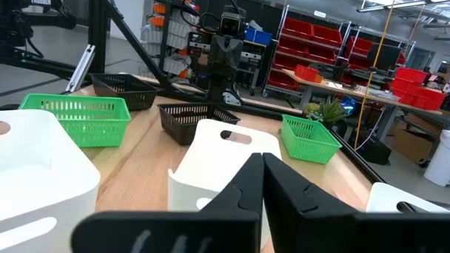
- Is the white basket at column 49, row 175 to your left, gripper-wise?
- yes
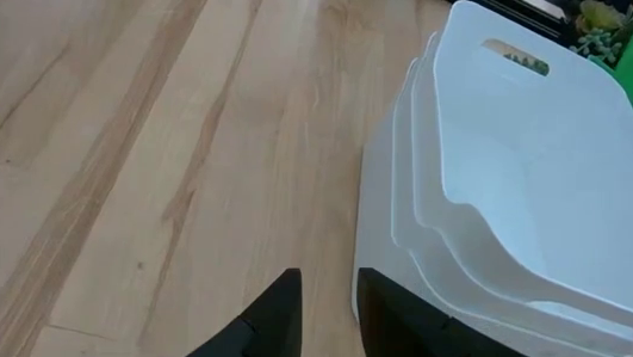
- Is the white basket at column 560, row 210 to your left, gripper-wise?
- no
